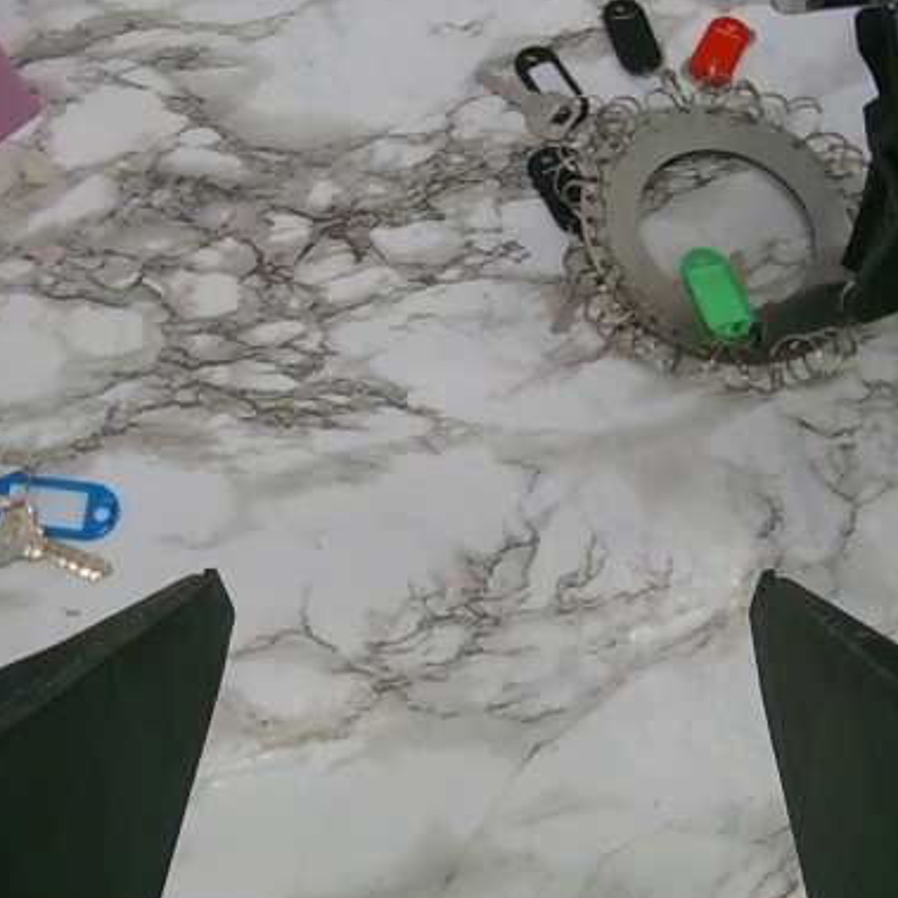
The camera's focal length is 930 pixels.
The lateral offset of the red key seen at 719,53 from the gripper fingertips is 10.3 cm to the right.
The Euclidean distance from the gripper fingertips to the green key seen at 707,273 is 30.3 cm.
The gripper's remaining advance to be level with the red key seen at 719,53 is 38.3 cm.
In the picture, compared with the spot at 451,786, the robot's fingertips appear higher.
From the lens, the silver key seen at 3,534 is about 34.2 cm away.
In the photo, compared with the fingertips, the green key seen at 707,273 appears higher.
